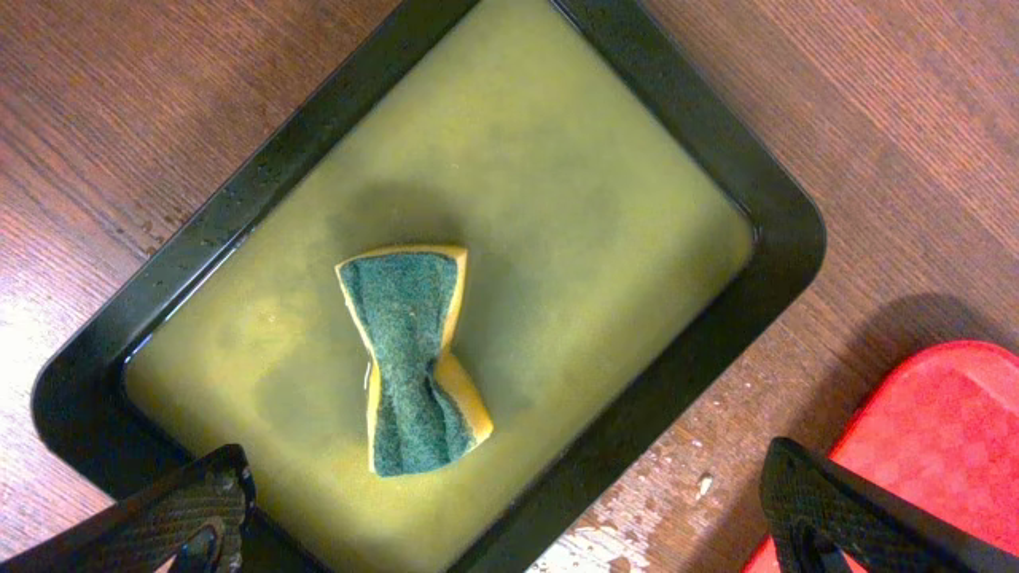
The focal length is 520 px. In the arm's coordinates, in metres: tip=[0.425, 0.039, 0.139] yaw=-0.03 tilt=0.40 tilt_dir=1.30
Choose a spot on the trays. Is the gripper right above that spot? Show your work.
Trays: at (640, 408)
Where the gripper would land: (477, 340)
Offset right in the picture ≈ 0.071 m
Offset up in the picture ≈ -0.028 m
Picture right, in the arm's axes = (cos(yaw), sin(yaw)) = (cos(-0.03), sin(-0.03)) = (1.000, -0.030)
Picture up, in the arm's axes = (-sin(yaw), cos(yaw)) = (0.030, 1.000)
Move = offset right · picture right + offset up · picture up = 0.071 · (1.000, -0.030) + (-0.028) · (0.030, 1.000) = (0.070, -0.030) m
Target = tip + move = (0.425, 0.039) + (0.070, -0.030) = (0.495, 0.009) m
Distance to move = √(0.070² + (-0.030)²) = 0.076 m
Lined up (within 0.02 m)? 0.076 ≥ 0.02, so no
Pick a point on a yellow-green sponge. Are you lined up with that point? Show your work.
Yellow-green sponge: at (411, 358)
Where the gripper would land: (477, 340)
Offset right in the picture ≈ -0.028 m
Offset up in the picture ≈ -0.002 m
Picture right, in the arm's axes = (cos(yaw), sin(yaw)) = (cos(-0.03), sin(-0.03)) = (1.000, -0.030)
Picture up, in the arm's axes = (-sin(yaw), cos(yaw)) = (0.030, 1.000)
Move = offset right · picture right + offset up · picture up = -0.028 · (1.000, -0.030) + (-0.002) · (0.030, 1.000) = (-0.028, -0.001) m
Target = tip + move = (0.425, 0.039) + (-0.028, -0.001) = (0.397, 0.038) m
Distance to move = √((-0.028)² + (-0.001)²) = 0.028 m
Lined up (within 0.02 m)? 0.028 ≥ 0.02, so no
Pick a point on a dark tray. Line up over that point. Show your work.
Dark tray: at (765, 207)
Where the gripper would land: (477, 340)
Offset right in the picture ≈ 0.129 m
Offset up in the picture ≈ 0.062 m
Picture right, in the arm's axes = (cos(yaw), sin(yaw)) = (cos(-0.03), sin(-0.03)) = (1.000, -0.030)
Picture up, in the arm's axes = (-sin(yaw), cos(yaw)) = (0.030, 1.000)
Move = offset right · picture right + offset up · picture up = 0.129 · (1.000, -0.030) + 0.062 · (0.030, 1.000) = (0.131, 0.058) m
Target = tip + move = (0.425, 0.039) + (0.131, 0.058) = (0.556, 0.097) m
Distance to move = √(0.131² + 0.058²) = 0.143 m
Lined up already (within 0.02 m)? 0.143 ≥ 0.02, so no
